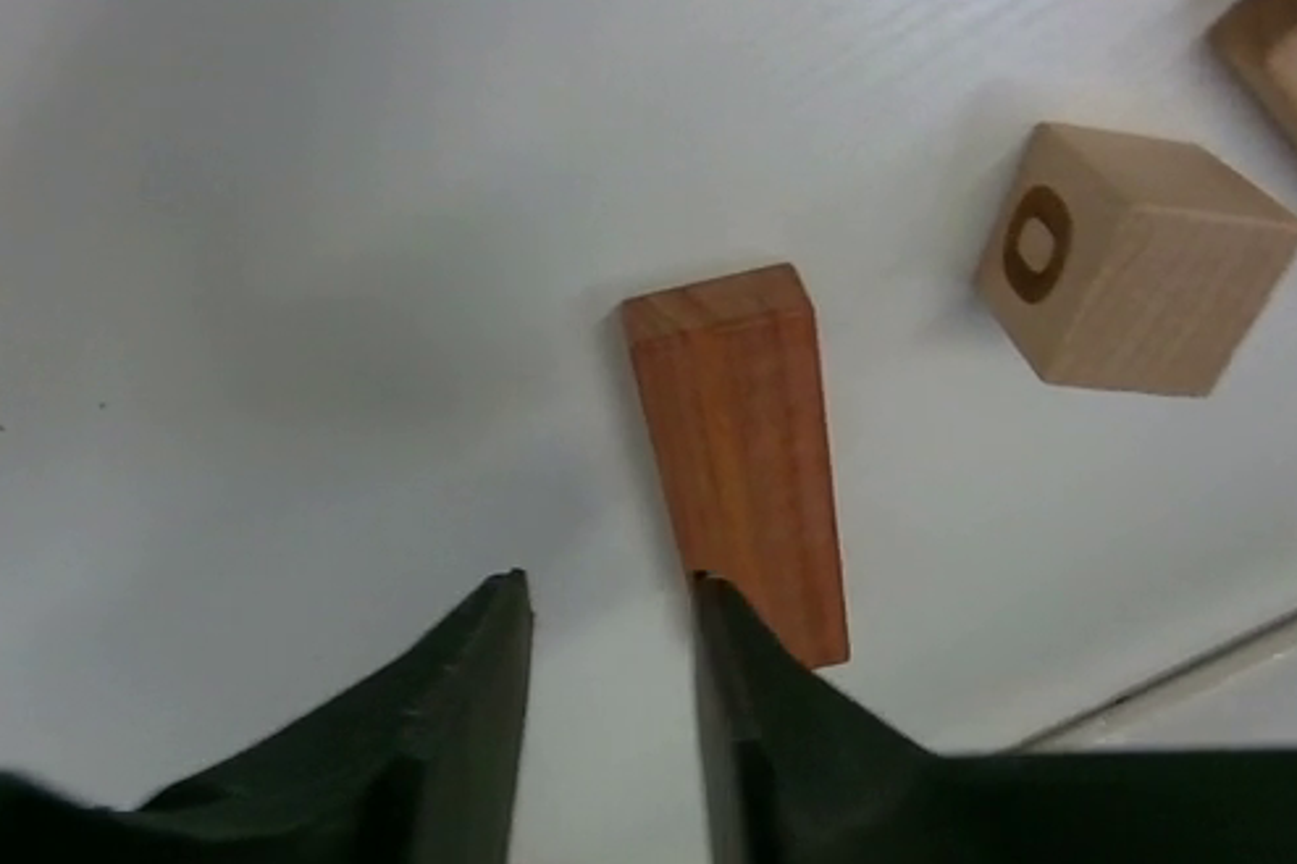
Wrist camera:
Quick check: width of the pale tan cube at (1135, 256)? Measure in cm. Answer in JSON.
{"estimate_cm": 4.0}

